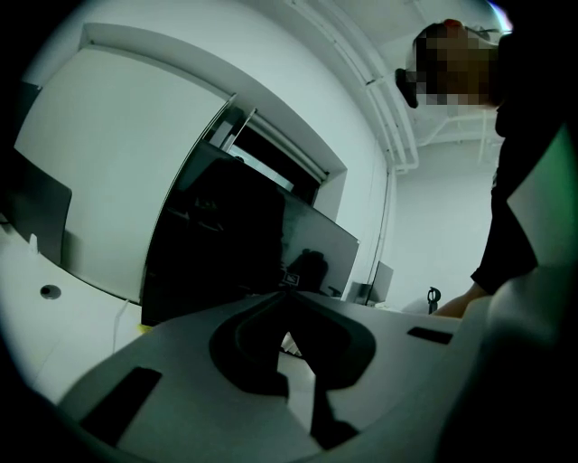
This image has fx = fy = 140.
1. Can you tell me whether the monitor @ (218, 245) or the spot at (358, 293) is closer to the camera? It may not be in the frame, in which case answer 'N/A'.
the monitor @ (218, 245)
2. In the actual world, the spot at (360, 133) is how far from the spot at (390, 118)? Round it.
around 51 centimeters
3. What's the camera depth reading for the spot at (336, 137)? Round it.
around 82 centimeters
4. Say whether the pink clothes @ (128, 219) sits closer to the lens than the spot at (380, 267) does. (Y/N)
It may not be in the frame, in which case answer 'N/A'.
N/A
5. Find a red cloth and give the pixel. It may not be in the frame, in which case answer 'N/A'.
N/A
